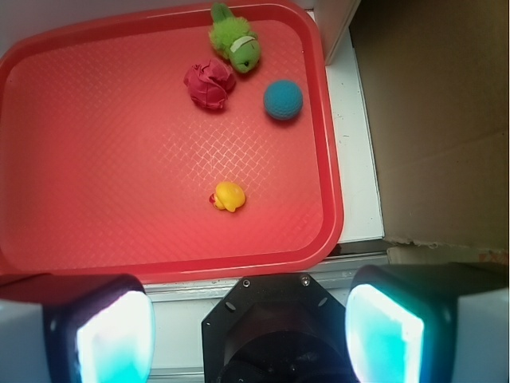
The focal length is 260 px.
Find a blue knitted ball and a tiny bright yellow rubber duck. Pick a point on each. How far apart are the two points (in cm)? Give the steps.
Blue knitted ball: pixel (283, 100), depth ≈ 26.8 cm
Tiny bright yellow rubber duck: pixel (228, 197), depth ≈ 27.5 cm
Offset in the image plane ≈ 11.5 cm
Depth offset = 27.5 - 26.8 = 0.7 cm
Total distance = sqrt(offset in the image plane^2 + depth offset^2) = sqrt(11.5^2 + 0.7^2) = 11.5 cm
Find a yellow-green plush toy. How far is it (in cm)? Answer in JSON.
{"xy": [235, 40], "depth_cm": 27.8}
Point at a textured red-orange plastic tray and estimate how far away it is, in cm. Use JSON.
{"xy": [95, 240], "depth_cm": 29.6}
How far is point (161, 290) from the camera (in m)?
0.292
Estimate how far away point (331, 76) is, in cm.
31.0
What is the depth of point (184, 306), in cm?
29.1
